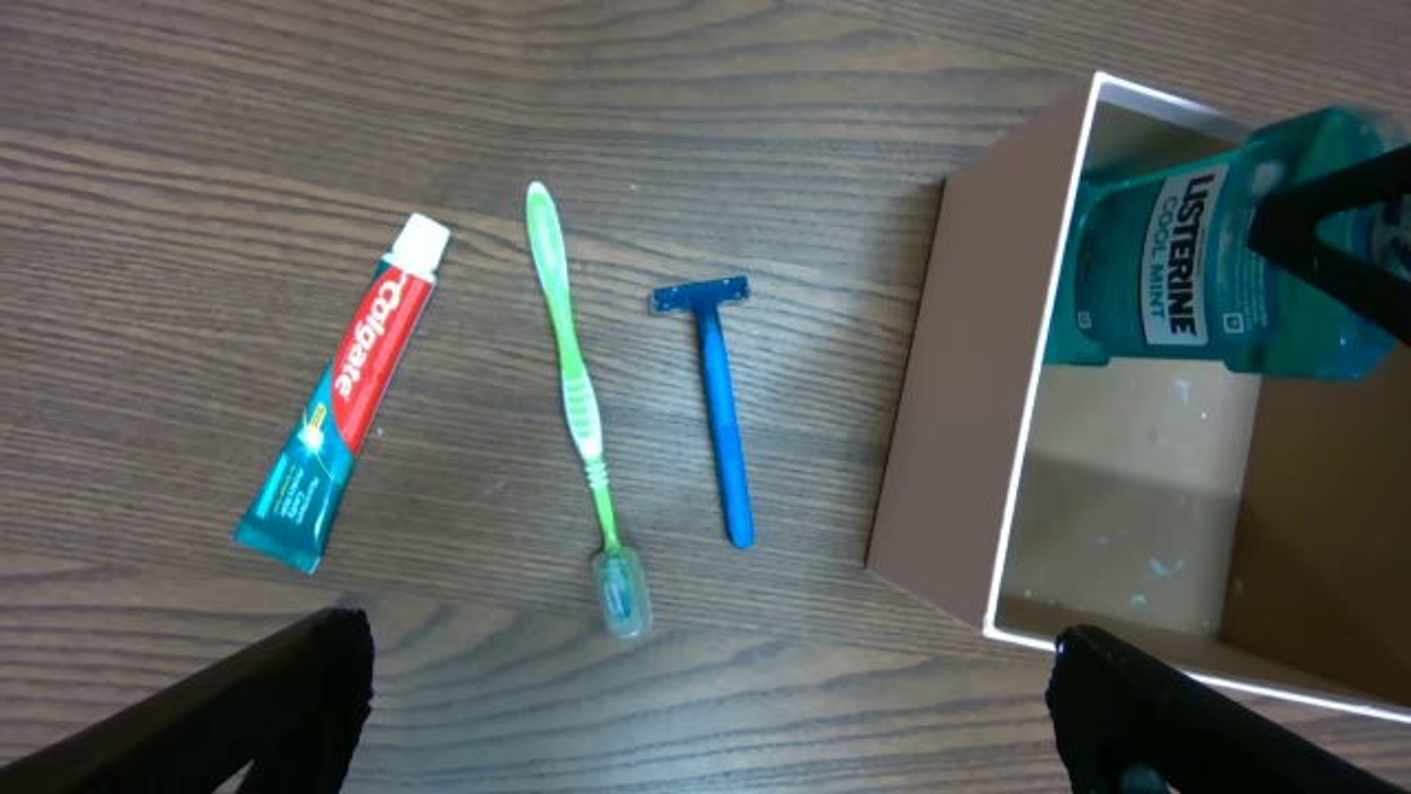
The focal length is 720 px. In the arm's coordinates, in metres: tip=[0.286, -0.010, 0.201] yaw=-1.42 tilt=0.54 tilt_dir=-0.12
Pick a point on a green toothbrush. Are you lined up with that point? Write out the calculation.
Green toothbrush: pixel (620, 574)
Going straight down, the gripper lands at: (625, 506)
Gap right in the picture ≈ -0.003 m
Gap up in the picture ≈ -0.024 m
Picture right, in the arm's axes = (cos(yaw), sin(yaw)) = (cos(-1.42), sin(-1.42)) = (0.150, -0.989)
Picture up, in the arm's axes = (-sin(yaw), cos(yaw)) = (0.989, 0.150)
Move = gap right × picture right + gap up × picture up = -0.003 × (0.150, -0.989) + (-0.024) × (0.989, 0.150) = (-0.024, -0.001) m
Goal = tip + move = (0.286, -0.010) + (-0.024, -0.001) = (0.262, -0.011) m
Length of the move = √((-0.024)² + (-0.001)²) = 0.024 m
Lined up (within 0.02 m)? 0.024 ≥ 0.02, so no
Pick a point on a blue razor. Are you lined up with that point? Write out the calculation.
Blue razor: pixel (702, 296)
Going straight down, the gripper lands at: (625, 506)
Gap right in the picture ≈ 0.030 m
Gap up in the picture ≈ 0.089 m
Picture right, in the arm's axes = (cos(yaw), sin(yaw)) = (cos(-1.42), sin(-1.42)) = (0.150, -0.989)
Picture up, in the arm's axes = (-sin(yaw), cos(yaw)) = (0.989, 0.150)
Move = gap right × picture right + gap up × picture up = 0.030 × (0.150, -0.989) + 0.089 × (0.989, 0.150) = (0.093, -0.016) m
Goal = tip + move = (0.286, -0.010) + (0.093, -0.016) = (0.379, -0.026) m
Length of the move = √(0.093² + (-0.016)²) = 0.094 m
Lined up (within 0.02 m)? 0.094 ≥ 0.02, so no
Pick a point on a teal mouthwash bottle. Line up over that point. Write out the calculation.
Teal mouthwash bottle: pixel (1173, 294)
Going straight down, the gripper lands at: (625, 506)
Gap right in the picture ≈ 0.159 m
Gap up in the picture ≈ 0.075 m
Picture right, in the arm's axes = (cos(yaw), sin(yaw)) = (cos(-1.42), sin(-1.42)) = (0.150, -0.989)
Picture up, in the arm's axes = (-sin(yaw), cos(yaw)) = (0.989, 0.150)
Move = gap right × picture right + gap up × picture up = 0.159 × (0.150, -0.989) + 0.075 × (0.989, 0.150) = (0.098, -0.146) m
Goal = tip + move = (0.286, -0.010) + (0.098, -0.146) = (0.384, -0.156) m
Length of the move = √(0.098² + (-0.146)²) = 0.176 m
Already lined up (within 0.02 m)? 0.176 ≥ 0.02, so no
